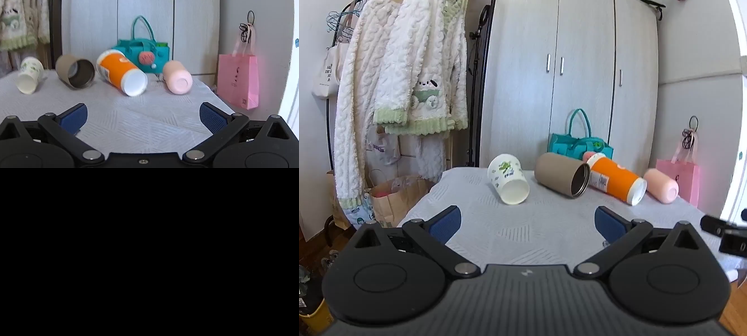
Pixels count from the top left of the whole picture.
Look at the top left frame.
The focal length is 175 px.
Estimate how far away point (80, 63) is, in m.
0.427
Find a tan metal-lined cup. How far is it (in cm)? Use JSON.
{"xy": [75, 71], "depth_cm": 44.3}
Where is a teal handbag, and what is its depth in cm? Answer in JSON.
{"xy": [143, 54], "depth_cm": 86.0}
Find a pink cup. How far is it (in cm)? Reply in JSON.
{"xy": [177, 77], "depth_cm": 37.8}
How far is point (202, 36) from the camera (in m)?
1.124
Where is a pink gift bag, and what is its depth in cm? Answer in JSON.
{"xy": [239, 79], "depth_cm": 79.6}
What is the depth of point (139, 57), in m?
0.864
